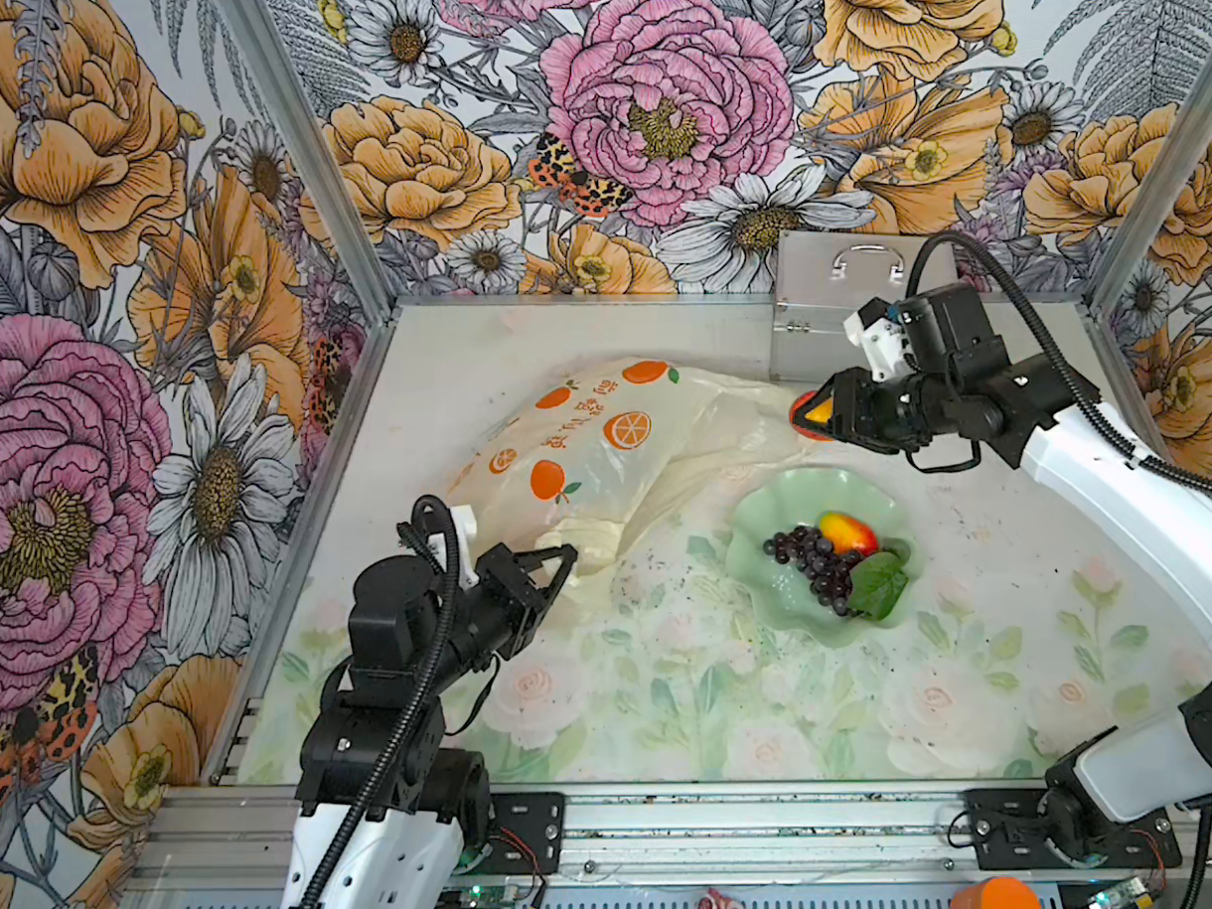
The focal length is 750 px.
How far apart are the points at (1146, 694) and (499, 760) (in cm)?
71.4
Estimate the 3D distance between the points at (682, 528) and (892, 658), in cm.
29.6
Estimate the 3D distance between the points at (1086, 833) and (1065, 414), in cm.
40.3
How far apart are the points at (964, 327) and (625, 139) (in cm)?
62.4
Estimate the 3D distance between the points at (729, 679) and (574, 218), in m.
0.702
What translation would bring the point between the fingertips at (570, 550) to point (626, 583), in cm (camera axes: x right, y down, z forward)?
3.5, 8.4, 17.9
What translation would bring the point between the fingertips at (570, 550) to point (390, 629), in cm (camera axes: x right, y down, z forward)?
-8.9, 0.5, -21.2
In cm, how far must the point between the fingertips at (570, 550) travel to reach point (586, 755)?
23.6
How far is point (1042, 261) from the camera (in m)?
1.246
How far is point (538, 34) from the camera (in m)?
0.951
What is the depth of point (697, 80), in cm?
100.1
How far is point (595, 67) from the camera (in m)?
0.985
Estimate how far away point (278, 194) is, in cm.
99.9
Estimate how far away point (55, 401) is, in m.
0.652
